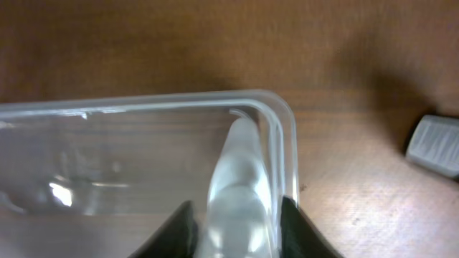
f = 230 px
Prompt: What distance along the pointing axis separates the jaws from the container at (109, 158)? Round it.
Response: 13 centimetres

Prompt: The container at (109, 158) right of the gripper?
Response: no

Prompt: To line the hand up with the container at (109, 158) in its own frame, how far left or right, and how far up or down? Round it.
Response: left 12 centimetres, down 6 centimetres

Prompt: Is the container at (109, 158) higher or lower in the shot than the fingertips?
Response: higher

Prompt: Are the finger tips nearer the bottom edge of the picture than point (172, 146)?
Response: yes

